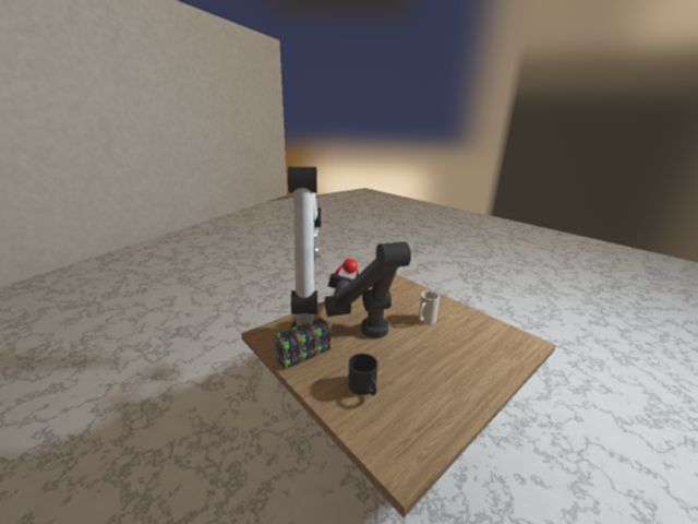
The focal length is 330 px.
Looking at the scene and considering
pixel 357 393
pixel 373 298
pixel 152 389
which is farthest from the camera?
pixel 152 389

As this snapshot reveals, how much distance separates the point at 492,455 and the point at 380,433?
93.1cm

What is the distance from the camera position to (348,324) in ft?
3.98

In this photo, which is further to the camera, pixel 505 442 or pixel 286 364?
pixel 505 442

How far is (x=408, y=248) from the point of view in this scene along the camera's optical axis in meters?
0.94

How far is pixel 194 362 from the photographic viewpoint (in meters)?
1.90

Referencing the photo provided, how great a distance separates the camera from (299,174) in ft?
3.24

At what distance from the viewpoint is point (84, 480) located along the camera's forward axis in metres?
1.27

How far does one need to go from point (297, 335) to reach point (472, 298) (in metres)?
2.08

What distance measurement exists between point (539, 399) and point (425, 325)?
3.264 ft

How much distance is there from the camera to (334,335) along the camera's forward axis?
1.15 meters

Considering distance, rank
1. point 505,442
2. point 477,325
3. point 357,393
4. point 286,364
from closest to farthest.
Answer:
point 357,393 < point 286,364 < point 477,325 < point 505,442

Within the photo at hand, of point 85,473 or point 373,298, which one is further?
point 85,473

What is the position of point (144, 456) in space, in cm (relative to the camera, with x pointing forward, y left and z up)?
(137.1, 86.0, -81.9)

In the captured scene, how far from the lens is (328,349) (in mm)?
1074

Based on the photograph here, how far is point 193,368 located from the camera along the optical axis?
1.86 meters

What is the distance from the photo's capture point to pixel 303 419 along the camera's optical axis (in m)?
1.56

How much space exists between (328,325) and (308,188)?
43.7 cm

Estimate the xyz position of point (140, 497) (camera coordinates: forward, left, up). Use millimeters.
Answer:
(1225, 785, -884)

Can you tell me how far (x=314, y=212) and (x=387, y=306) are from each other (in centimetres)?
44.5

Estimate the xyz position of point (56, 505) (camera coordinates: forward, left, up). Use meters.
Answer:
(1.190, 1.070, -0.891)

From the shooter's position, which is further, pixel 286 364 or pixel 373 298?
pixel 373 298

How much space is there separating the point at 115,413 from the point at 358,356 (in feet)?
4.55
